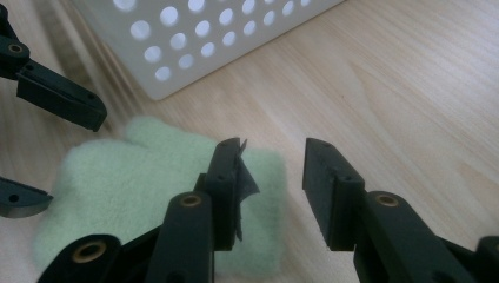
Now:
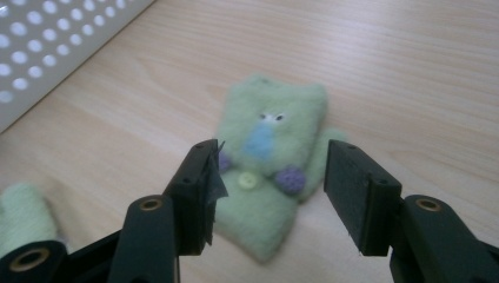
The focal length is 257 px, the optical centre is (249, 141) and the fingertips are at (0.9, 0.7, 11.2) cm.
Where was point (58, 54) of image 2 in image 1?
[261, 23]
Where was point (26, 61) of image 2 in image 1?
[228, 24]
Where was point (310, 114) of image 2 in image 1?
out of view
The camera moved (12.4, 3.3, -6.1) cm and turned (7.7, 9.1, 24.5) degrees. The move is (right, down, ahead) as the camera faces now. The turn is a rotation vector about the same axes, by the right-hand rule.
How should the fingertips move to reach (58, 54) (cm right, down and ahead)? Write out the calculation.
Same point in image 1: (261, 23)
Lens distortion: small
Corrected for the turn = (261, 23) rotated by (-7.7, -9.1, -24.5) degrees = (180, 74)
Disparity in x = 180 - 58 = 122 px
Pixels from centre = 180 - 249 = -69 px
Depth = (focal length * move right - pixels from centre * move ahead) / disparity = (257 * 12.4 - (-69) * (-6.1)) / 122 = (3186.8 - 420.9) / 122 = 2765.9 / 122 = 22.7 cm
Right of the camera ≈ -17.1 cm
Down from the camera ≈ -7.7 cm
Offset = (right, down, depth) - fingertips = (-17.1, -7.7, 22.7) - (0.9, 0.7, 11.2) = (-18.0, -8.4, 11.5) cm
Between the fingers? no
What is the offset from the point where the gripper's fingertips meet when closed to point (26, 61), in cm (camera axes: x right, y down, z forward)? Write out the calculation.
Same point in image 1: (228, 24)
Lens distortion: small
Corrected for the turn = (228, 24) rotated by (-7.7, -9.1, -24.5) degrees = (149, 86)
Disparity in x = 149 - 26 = 123 px
Pixels from centre = 149 - 249 = -100 px
Depth = (focal length * move right - pixels from centre * move ahead) / disparity = (257 * 12.4 - (-100) * (-6.1)) / 123 = (3186.8 - 610) / 123 = 2576.8 / 123 = 20.9 cm
Right of the camera ≈ -18.3 cm
Down from the camera ≈ -6.6 cm
Offset = (right, down, depth) - fingertips = (-18.3, -6.6, 20.9) - (0.9, 0.7, 11.2) = (-19.2, -7.3, 9.7) cm
Between the fingers? no
